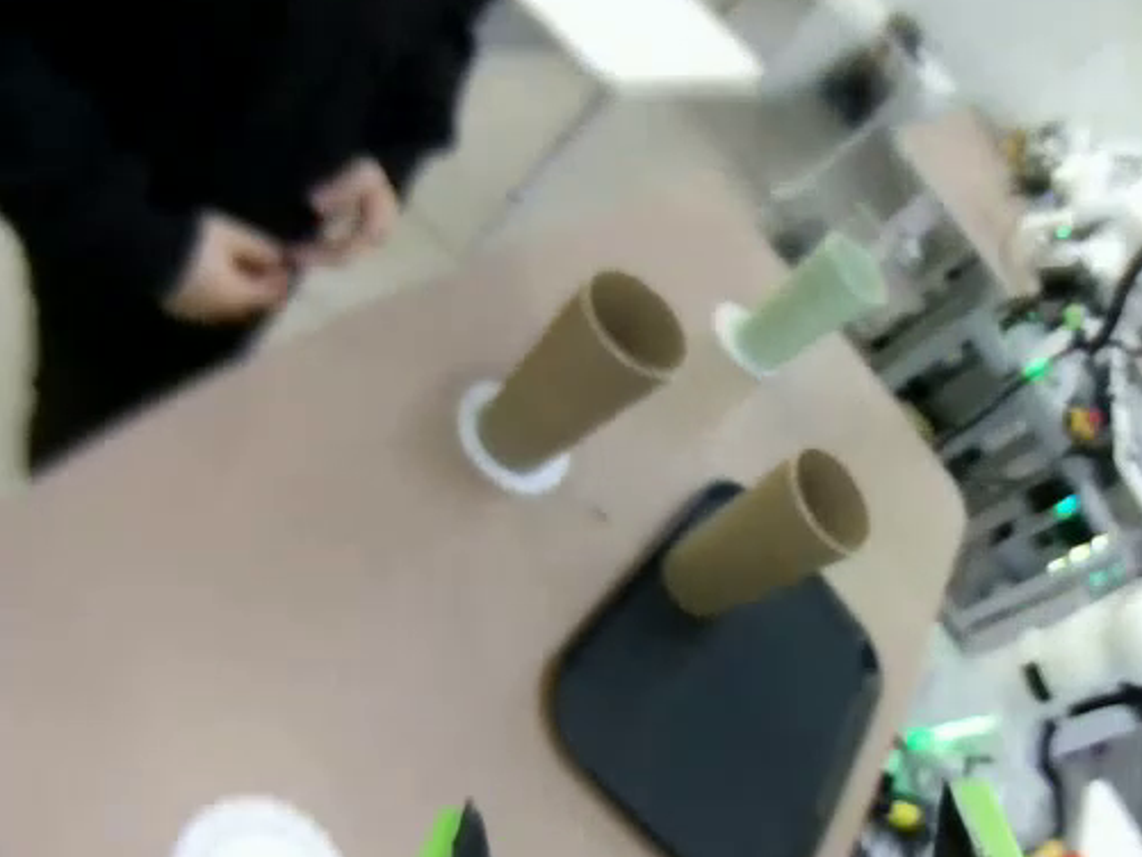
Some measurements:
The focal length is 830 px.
- is the tan cup located at (801, 523) thinner than 13 centimeters across
Write 1 for yes and 0 for no.
- 1
- How long does the tan cup located at (801, 523) measure from end to end?
- Around 16.7 centimeters, longest side.
- I'd like to know the distance between the black tray located at (721, 728) and the tan cup located at (801, 523).
- It comes to 18.6 centimeters.
- What depth would a depth sensor at the camera report for the black tray?
- The camera is 63.8 centimeters from the black tray.
